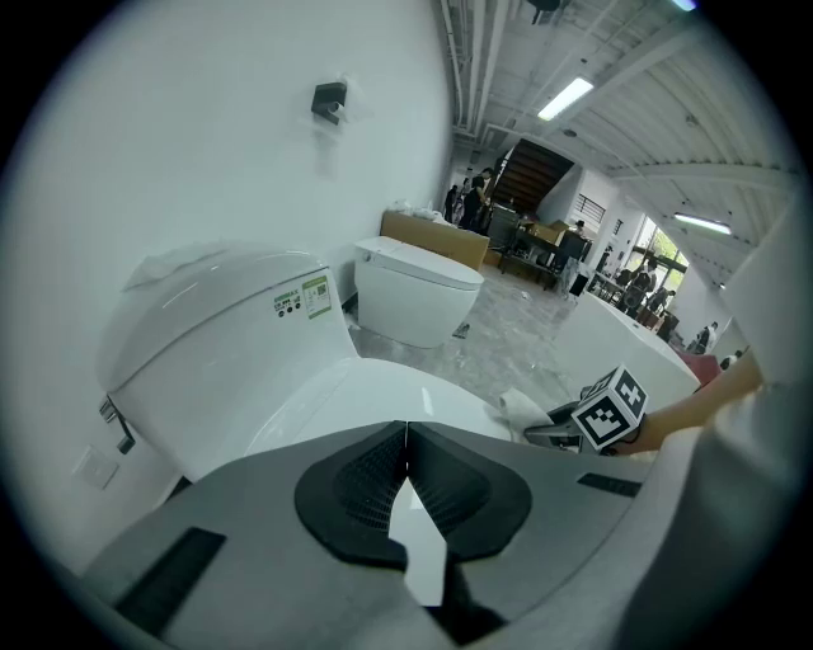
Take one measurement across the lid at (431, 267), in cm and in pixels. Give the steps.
Physical size: about 65.6 cm
Opposite edges: (357, 243), (480, 284)
Size in pixels = sqrt((480 - 357)^2 + (284 - 243)^2) = 130 px
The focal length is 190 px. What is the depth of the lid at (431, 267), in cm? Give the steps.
Distance from the camera = focal length * physical size / size in pixels = 190 * 65.6 / 130 = 95.9 cm
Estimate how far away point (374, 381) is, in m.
0.332
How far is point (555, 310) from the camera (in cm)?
248.4
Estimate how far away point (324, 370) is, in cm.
39.6
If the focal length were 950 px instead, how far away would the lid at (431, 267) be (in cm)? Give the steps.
Distance from the camera = focal length * physical size / size in pixels = 950 * 65.6 / 130 = 479.4 cm
